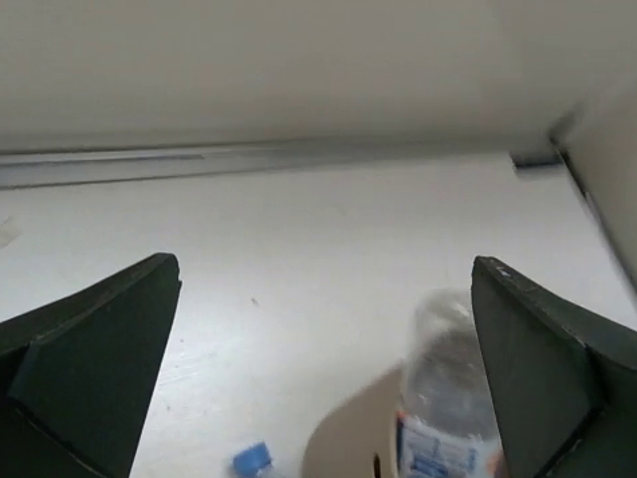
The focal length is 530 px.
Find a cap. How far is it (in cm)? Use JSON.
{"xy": [254, 458], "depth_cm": 47.3}
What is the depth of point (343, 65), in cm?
61.6
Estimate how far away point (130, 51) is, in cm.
50.8
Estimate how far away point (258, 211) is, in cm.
65.1
